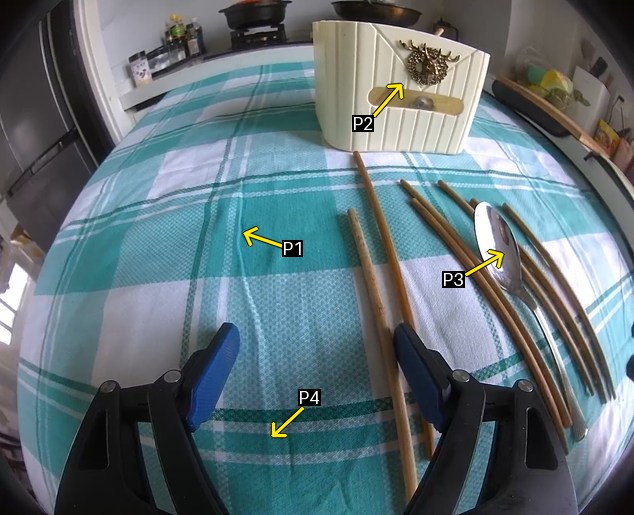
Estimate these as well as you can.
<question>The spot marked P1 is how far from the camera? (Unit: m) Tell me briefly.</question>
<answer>About 0.159 m.</answer>
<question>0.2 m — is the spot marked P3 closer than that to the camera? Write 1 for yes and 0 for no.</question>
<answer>1</answer>
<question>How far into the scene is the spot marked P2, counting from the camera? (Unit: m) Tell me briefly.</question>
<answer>About 0.154 m.</answer>
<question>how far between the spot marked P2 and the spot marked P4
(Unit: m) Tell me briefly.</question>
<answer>Close to 0.251 m.</answer>
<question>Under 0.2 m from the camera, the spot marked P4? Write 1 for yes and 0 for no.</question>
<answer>1</answer>
